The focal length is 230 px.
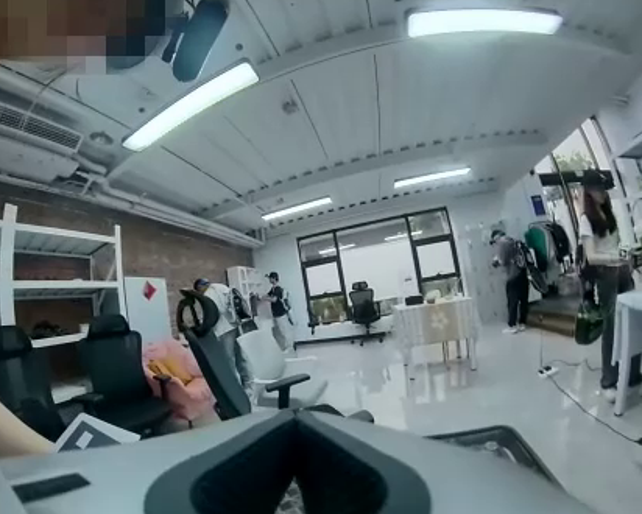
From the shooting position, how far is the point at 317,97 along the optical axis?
1.834m

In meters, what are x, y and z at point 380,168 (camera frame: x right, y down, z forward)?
(0.745, -1.094, 2.865)

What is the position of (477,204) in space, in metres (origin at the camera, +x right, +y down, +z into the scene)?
(2.536, -0.894, 3.518)

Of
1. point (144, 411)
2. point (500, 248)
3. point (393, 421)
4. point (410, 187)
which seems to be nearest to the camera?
point (144, 411)

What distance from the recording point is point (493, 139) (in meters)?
2.543

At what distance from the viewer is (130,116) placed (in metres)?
1.397

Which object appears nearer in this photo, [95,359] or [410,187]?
[95,359]

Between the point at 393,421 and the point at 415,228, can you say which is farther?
the point at 415,228

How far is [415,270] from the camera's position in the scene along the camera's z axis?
3760 millimetres

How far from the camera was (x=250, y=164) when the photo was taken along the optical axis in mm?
2564

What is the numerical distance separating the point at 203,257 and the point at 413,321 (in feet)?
9.633

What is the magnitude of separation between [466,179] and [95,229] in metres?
5.045

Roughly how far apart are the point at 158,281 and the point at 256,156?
5.440ft

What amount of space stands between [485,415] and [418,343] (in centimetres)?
85.6

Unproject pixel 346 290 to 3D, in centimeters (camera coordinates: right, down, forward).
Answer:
(42.4, 54.0, 380.2)

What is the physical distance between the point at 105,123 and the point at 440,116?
3.055m

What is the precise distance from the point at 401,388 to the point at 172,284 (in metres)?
2.852

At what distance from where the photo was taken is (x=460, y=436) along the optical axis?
413 millimetres

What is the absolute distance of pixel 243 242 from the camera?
12.543 ft

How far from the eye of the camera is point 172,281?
2.625 metres

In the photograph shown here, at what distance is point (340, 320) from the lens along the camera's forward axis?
3.734 m

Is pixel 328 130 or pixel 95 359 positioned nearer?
pixel 95 359

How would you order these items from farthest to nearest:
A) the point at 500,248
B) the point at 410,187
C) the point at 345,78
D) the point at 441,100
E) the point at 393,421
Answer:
the point at 410,187, the point at 500,248, the point at 441,100, the point at 345,78, the point at 393,421
